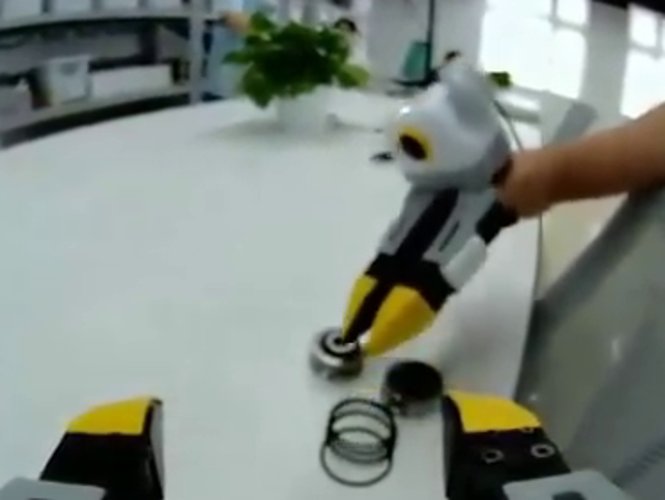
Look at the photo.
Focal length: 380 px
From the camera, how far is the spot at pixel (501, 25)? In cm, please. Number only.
372.8
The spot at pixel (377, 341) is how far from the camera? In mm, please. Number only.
230
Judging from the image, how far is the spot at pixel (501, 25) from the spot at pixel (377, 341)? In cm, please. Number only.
492.5
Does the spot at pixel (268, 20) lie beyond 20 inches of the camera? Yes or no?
yes
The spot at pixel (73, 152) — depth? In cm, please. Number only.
69.5
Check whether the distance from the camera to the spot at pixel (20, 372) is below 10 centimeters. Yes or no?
no
